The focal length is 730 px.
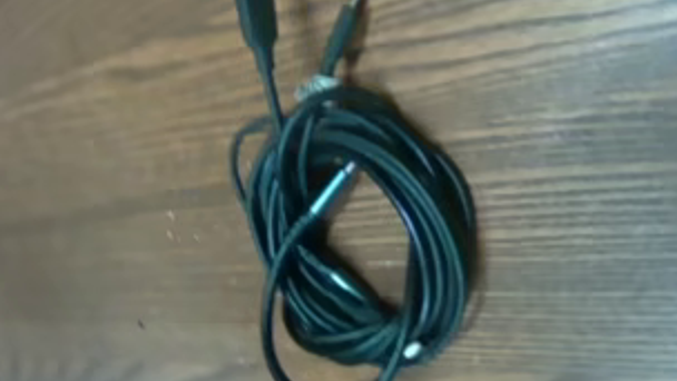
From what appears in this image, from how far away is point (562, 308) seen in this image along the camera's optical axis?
0.830ft

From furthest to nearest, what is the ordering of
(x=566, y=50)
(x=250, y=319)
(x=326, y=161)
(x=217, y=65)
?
(x=250, y=319), (x=217, y=65), (x=326, y=161), (x=566, y=50)

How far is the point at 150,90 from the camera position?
0.36 metres

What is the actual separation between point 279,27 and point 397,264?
0.11 meters

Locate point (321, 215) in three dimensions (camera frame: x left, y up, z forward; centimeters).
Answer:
(0.6, -1.0, 29.3)

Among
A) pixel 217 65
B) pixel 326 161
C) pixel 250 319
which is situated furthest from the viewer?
pixel 250 319

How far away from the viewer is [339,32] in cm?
27.2

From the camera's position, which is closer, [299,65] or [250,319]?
[299,65]

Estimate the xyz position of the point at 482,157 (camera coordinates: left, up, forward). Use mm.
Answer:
(-52, 12, 257)

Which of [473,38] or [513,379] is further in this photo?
[513,379]

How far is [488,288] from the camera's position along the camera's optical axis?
26.9cm

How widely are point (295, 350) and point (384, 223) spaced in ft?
0.28

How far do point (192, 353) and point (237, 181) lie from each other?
108mm

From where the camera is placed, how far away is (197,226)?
1.178 feet

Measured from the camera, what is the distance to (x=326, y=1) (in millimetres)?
282

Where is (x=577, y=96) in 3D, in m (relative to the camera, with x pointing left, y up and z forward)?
(-0.078, 0.031, 0.231)

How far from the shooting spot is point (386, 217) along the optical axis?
28.9cm

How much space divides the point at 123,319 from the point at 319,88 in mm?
216

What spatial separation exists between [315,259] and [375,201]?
1.37 inches

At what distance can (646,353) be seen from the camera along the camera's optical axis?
23.8 cm

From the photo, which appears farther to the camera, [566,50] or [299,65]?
[299,65]

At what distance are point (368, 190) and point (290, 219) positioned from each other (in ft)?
0.11

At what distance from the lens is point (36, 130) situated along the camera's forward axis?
424 millimetres
